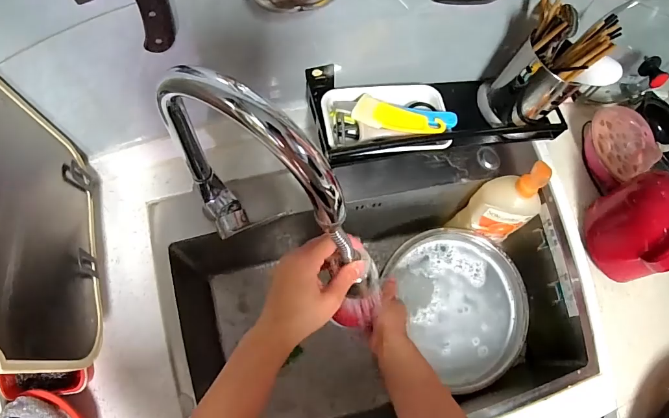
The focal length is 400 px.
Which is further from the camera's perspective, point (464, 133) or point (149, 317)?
point (464, 133)

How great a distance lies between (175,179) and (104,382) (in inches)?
13.20

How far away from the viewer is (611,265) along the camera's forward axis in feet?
1.843

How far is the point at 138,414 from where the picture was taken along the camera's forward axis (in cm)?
46.3

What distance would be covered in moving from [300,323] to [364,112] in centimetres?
32.0

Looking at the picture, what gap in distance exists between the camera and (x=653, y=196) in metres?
0.502

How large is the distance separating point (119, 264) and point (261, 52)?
0.368 m

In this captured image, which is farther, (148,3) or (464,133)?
(464,133)

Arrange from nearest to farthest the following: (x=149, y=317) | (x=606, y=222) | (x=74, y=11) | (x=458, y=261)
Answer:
(x=74, y=11) < (x=149, y=317) < (x=606, y=222) < (x=458, y=261)

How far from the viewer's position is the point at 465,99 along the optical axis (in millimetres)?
635

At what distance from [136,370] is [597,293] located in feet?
2.509

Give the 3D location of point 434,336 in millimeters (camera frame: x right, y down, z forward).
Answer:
(181, 223, 670)

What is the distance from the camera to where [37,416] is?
1.205 ft

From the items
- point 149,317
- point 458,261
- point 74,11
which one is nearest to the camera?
point 74,11

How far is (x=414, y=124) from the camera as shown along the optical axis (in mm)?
542

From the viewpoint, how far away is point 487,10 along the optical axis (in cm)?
46.6

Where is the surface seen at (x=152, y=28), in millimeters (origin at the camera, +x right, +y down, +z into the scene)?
(-180, -194, 350)

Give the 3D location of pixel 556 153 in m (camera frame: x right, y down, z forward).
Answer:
(0.423, -0.124, 0.679)

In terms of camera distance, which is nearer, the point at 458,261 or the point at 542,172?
the point at 542,172

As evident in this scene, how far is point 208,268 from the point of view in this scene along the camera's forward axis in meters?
0.696

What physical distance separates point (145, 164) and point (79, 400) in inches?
15.18

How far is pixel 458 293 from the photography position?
69.9 cm

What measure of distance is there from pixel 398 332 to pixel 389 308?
41 mm
